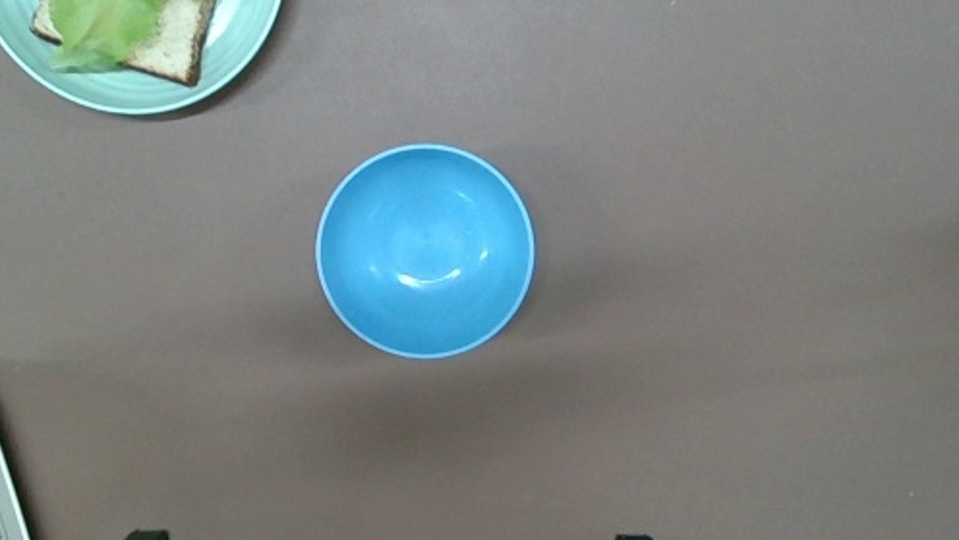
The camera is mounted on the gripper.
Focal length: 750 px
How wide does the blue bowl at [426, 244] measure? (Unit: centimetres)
13.4 cm
